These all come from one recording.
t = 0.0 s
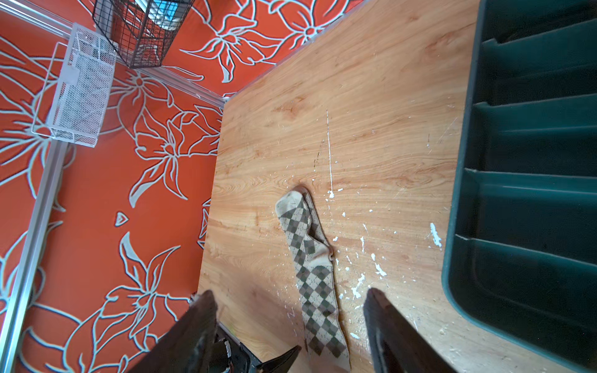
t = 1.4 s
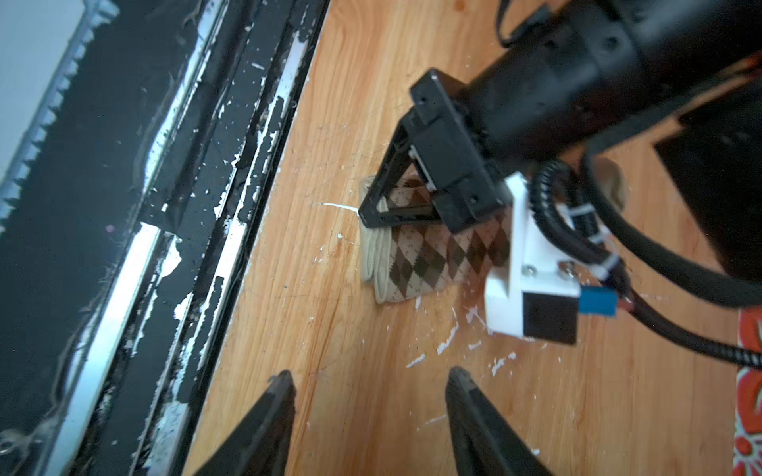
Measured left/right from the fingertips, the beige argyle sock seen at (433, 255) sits 5 cm to the right.
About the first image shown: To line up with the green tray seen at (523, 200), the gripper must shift right.
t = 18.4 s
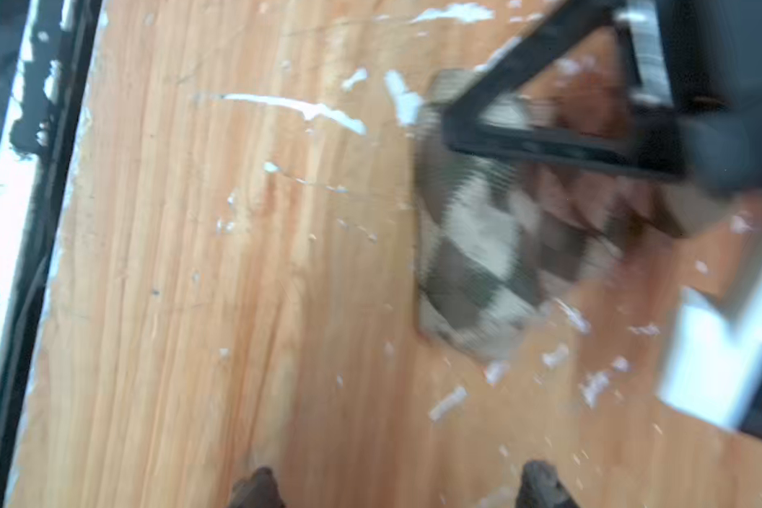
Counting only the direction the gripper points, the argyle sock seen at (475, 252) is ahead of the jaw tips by 9 cm.
